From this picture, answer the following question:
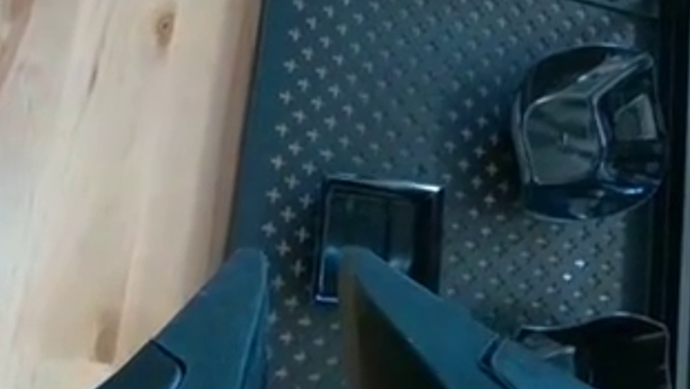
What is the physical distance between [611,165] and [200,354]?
0.339 m

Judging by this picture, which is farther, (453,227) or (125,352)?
(453,227)

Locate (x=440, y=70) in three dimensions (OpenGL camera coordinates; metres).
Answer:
(0.047, 0.064, -0.377)

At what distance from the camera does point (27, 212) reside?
0.300 meters

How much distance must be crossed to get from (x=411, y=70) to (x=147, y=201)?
14.8 cm

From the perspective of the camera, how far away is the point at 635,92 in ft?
1.260

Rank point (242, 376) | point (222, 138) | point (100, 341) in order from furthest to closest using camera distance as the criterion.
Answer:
1. point (222, 138)
2. point (100, 341)
3. point (242, 376)

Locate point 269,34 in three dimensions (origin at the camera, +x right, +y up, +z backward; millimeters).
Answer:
(-37, 77, -347)

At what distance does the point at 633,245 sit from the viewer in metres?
0.404

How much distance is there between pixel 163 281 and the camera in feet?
1.044

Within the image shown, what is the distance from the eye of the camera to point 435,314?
0.085m

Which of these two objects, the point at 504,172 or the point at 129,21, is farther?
the point at 504,172

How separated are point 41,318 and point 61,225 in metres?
0.041

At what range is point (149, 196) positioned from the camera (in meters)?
0.320

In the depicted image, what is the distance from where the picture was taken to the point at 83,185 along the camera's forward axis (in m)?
0.310

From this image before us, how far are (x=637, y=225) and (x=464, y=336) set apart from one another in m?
0.357

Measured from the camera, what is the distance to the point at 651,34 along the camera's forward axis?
42.5 cm

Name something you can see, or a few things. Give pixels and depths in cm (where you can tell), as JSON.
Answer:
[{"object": "rounded plate", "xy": [586, 130], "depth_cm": 38.0}, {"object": "mesh tray", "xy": [475, 61]}, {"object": "small square plate", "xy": [380, 234]}]
